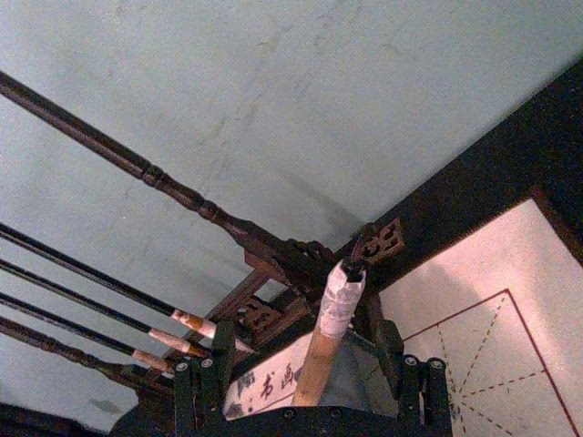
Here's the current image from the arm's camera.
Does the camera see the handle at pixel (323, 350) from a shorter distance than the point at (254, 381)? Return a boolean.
true
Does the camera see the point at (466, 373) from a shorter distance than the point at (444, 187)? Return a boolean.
true
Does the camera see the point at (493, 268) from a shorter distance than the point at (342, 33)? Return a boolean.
true
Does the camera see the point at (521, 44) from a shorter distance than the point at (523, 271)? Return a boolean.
false
